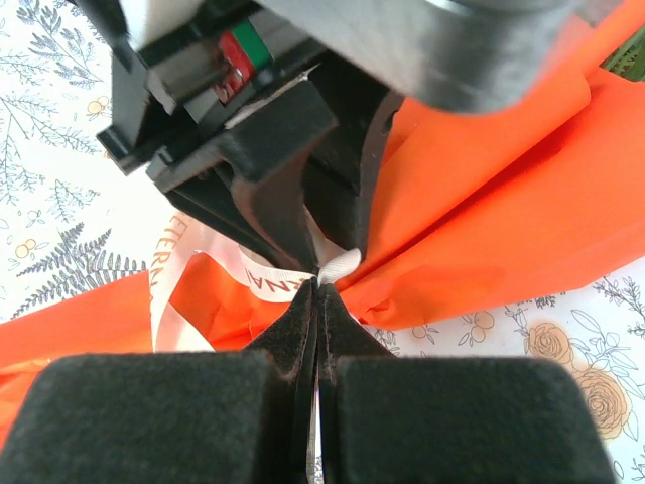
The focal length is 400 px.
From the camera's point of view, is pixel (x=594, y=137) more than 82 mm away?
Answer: Yes
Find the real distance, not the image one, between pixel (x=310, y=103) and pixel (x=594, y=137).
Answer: 177 mm
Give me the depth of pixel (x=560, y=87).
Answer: 178 mm
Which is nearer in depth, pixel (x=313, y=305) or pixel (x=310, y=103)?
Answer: Pixel (x=310, y=103)
